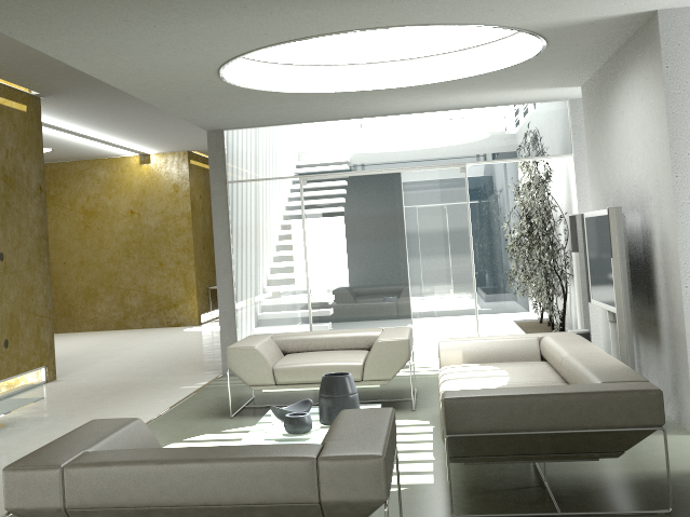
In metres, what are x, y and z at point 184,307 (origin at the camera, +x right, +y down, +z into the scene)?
(-3.02, 0.91, 17.86)

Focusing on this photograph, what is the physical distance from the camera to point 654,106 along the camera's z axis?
6505mm

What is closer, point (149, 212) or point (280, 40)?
point (280, 40)

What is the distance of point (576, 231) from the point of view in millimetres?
8803

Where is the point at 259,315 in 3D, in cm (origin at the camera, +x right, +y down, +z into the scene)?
(-94, 63, 1051)

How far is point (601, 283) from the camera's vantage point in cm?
779

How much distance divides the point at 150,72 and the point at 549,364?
11.6 ft

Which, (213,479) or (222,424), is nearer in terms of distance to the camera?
(213,479)

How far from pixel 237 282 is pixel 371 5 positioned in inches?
217

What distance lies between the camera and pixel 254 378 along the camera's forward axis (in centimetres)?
773

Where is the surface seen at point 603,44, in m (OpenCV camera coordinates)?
(1.93, -1.61, 7.27)

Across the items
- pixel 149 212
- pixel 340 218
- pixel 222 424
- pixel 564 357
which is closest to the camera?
pixel 564 357

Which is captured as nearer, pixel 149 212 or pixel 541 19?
pixel 541 19

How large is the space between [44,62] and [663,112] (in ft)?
18.8

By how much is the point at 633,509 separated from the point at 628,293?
2.23 m

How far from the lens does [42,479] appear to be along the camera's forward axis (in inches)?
143

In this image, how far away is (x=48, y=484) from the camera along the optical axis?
3.63 metres

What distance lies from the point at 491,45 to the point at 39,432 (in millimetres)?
4861

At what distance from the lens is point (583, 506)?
4.80 metres

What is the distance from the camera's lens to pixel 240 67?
25.4ft

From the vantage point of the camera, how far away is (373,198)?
1033cm

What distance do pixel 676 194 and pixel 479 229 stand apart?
1013cm

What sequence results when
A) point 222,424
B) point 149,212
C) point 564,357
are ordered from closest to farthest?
point 564,357 < point 222,424 < point 149,212
